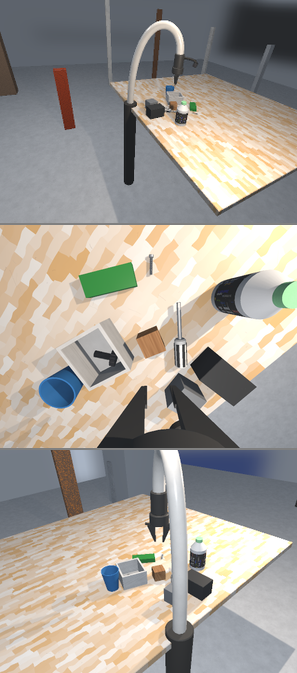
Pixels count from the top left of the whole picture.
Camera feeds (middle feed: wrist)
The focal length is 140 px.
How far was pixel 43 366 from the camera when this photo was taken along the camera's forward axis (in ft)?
1.10

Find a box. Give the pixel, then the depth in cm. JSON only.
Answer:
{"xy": [221, 376], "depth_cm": 26.3}

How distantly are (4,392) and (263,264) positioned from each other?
2.234 feet

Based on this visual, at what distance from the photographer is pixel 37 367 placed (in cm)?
33.7

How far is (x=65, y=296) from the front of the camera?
29.0 centimetres

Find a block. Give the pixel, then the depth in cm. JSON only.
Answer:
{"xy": [150, 342], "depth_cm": 26.7}

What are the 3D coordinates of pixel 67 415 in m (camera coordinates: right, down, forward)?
(-0.226, 0.218, 0.376)

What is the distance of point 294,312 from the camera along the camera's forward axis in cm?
29.2

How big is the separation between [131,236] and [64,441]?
56.4 cm

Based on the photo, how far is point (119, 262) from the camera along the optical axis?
27.0 cm

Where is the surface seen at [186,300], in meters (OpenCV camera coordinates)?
(0.081, -0.076, 0.289)

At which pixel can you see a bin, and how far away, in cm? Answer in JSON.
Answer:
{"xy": [95, 366], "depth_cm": 32.7}

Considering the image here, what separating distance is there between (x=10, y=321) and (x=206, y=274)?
0.44m

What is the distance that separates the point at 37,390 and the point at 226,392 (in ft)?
1.49

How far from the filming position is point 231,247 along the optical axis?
0.856ft

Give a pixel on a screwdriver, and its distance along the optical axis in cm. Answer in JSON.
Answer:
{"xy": [180, 343], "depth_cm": 28.7}

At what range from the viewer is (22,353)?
327mm

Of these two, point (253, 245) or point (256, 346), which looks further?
point (256, 346)

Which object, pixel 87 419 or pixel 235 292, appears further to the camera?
pixel 87 419

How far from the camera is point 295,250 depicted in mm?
261

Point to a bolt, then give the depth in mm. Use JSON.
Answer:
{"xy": [107, 357], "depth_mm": 296}

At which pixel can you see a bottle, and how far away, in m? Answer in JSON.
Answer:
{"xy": [255, 295], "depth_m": 0.179}

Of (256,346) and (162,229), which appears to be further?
(256,346)
